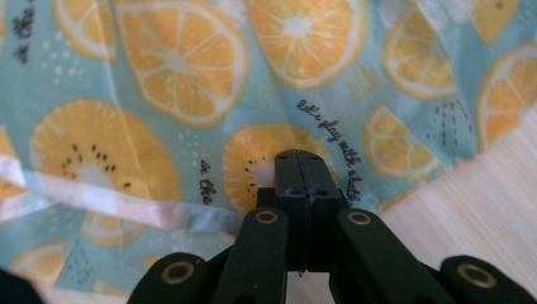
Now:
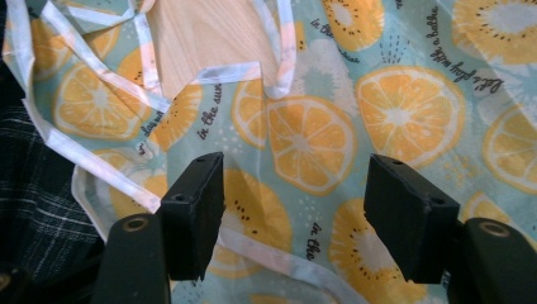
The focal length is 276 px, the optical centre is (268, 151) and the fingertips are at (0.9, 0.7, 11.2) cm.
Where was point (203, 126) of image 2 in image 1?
[19, 41]
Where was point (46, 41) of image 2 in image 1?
out of view
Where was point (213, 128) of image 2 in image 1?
[34, 42]
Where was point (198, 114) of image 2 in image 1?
[7, 24]
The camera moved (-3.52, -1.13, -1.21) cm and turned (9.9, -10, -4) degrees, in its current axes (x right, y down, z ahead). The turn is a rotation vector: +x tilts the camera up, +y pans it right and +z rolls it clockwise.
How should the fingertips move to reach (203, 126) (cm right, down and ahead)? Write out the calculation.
Same point in image 1: (19, 41)
Lens distortion: small
With the camera's turn undone = (19, 41) rotated by (-9.9, 10, 4) degrees = (110, 90)
Shift in x = 110 − 203 = -93 px
Pixels from centre = 110 − 268 = -158 px
Depth = (focal length × move right − pixels from centre × move ahead) / shift = (276 × (-3.52) − (-158) × (-1.21)) / (-93) = (-971.52 − 191.18) / (-93) = -1162.7 / (-93) = 12.5 cm
Right of the camera = (x − centre x) × depth / focal length = (203 − 268) × 12.5 / 276 = -2.9 cm
Down from the camera = (y − centre y) × depth / focal length = (126 − 151) × 12.5 / 276 = -1.1 cm
Offset = (right, down, depth) − fingertips = (-2.9, -1.1, 12.5) − (0.9, 0.7, 11.2) = (-3.8, -1.8, 1.3) cm
Would closing now pinch that exact spot? no
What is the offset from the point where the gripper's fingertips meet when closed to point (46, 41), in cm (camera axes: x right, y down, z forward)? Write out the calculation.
Same point in image 1: out of view, so can't triangulate
Depth ≈ 16.3 cm
Right of the camera = (x − centre x) × depth / focal length = (46 − 268) × 16.3 / 276 = -13.1 cm
Down from the camera = (y − centre y) × depth / focal length = (41 − 151) × 16.3 / 276 = -6.5 cm
Offset = (right, down, depth) − fingertips = (-13.1, -6.5, 16.3) − (0.9, 0.7, 11.2) = (-14.0, -7.2, 5.1) cm
Would closing now pinch that exact spot? no
